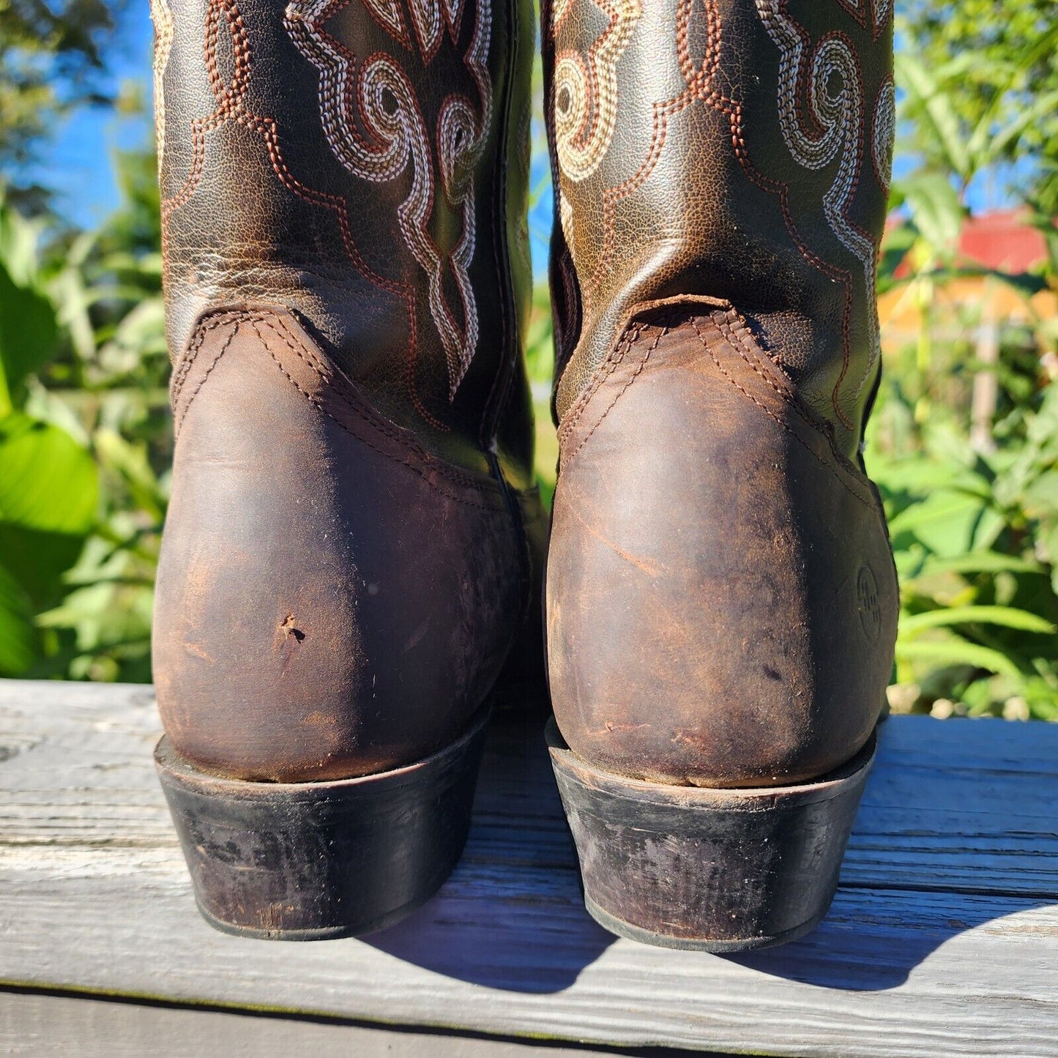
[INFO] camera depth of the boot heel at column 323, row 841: 11.8 inches
